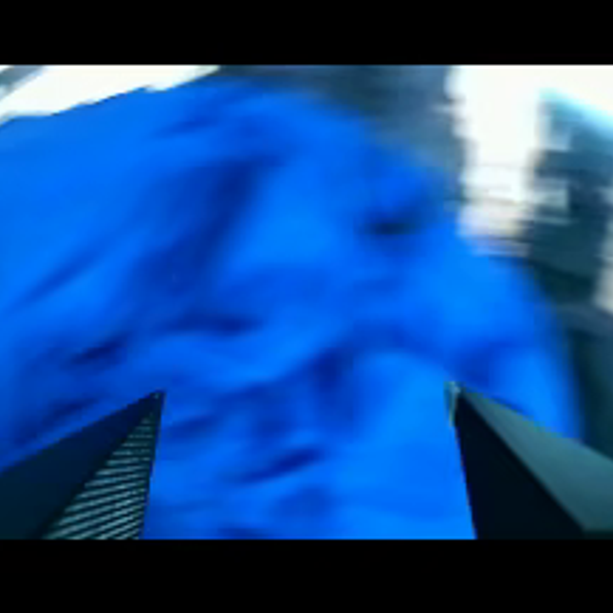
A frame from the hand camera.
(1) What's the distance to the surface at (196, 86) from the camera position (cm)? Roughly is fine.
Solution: The camera is 32 centimeters from the surface at (196, 86).
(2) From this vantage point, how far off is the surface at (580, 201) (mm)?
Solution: 339 millimeters from the camera.
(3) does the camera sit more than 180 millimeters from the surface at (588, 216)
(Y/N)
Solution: Y
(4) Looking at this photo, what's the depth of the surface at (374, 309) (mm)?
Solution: About 337 millimeters from the camera.
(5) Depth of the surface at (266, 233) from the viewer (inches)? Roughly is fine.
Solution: Maybe 13 inches.
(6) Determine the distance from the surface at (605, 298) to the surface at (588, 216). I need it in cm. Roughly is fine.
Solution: I'd say 4 centimeters.
